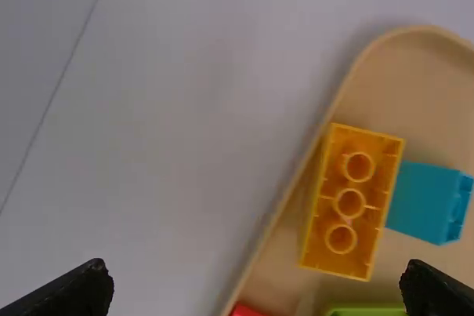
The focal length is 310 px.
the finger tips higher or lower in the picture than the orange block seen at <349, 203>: lower
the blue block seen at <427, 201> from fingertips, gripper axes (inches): right by 3.0; up by 0.0; forward by 1.7
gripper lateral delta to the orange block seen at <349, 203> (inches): right by 1.7
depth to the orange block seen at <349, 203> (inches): 5.4
